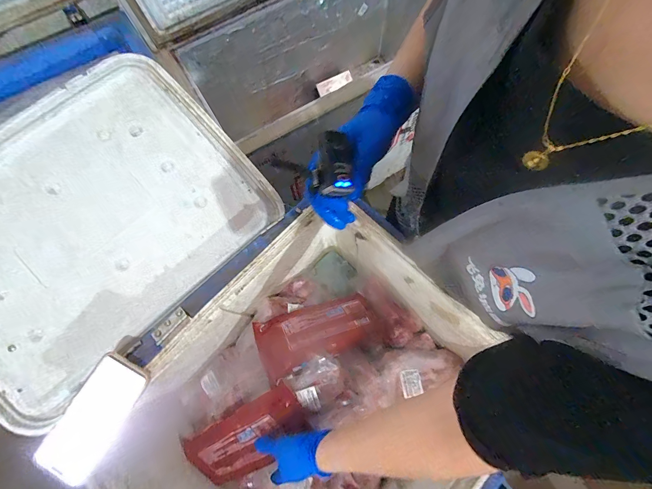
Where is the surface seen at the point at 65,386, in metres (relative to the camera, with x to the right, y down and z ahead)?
(-0.467, 0.255, 0.528)

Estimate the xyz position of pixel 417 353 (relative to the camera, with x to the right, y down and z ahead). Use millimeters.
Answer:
(203, 242, 655)

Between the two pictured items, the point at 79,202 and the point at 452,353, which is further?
the point at 452,353

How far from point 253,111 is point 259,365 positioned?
1.037m

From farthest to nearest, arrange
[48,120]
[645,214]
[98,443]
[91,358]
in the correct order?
1. [48,120]
2. [91,358]
3. [98,443]
4. [645,214]

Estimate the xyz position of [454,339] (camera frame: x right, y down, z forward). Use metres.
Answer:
(0.254, 0.187, 0.582)

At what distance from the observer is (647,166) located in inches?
5.44

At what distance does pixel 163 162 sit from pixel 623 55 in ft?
2.180

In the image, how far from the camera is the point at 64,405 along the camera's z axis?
20.58 inches

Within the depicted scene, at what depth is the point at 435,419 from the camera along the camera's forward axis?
1.107 feet

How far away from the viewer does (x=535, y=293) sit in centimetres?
21.1

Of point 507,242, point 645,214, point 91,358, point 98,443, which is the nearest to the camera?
point 645,214

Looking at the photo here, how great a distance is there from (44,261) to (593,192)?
789mm

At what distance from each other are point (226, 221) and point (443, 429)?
1.647ft

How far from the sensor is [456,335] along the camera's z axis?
22.20 inches

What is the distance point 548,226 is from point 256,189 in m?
0.523

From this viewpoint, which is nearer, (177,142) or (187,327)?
(187,327)

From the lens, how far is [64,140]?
1.928 feet

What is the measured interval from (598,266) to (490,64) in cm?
14.3

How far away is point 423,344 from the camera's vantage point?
2.220 ft

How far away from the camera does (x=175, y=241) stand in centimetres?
58.3

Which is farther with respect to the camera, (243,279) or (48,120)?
(48,120)

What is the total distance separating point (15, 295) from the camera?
543 millimetres
